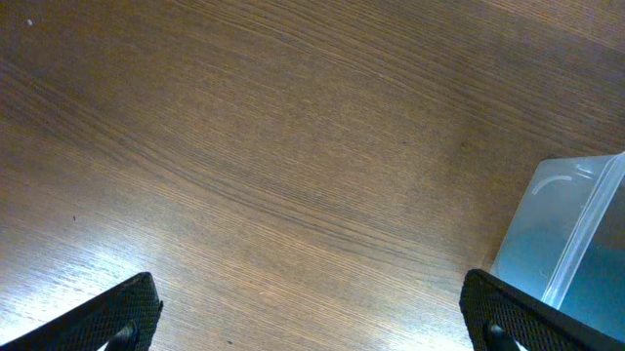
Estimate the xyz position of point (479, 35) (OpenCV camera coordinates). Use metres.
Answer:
(0.157, -0.133, 0.298)

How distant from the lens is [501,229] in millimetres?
310

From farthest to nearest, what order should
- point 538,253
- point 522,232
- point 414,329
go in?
point 414,329, point 522,232, point 538,253

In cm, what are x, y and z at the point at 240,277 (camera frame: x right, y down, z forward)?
(-7.4, 10.4, 32.3)

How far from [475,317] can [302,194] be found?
234 mm

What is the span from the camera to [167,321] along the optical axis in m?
0.330

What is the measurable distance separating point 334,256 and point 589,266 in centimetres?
25.1

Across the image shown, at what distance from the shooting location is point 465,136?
0.305 meters

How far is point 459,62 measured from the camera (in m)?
0.300

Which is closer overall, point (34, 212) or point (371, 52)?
point (371, 52)

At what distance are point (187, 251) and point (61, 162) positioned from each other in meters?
0.159

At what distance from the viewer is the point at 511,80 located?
29.9cm

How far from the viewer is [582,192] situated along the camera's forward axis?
0.752 ft

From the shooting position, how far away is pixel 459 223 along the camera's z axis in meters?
0.311

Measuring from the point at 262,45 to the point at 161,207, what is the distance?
191mm

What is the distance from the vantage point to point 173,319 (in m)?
0.329

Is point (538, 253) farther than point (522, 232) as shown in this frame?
No

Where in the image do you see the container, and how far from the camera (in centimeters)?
(572,229), 20.8 centimeters
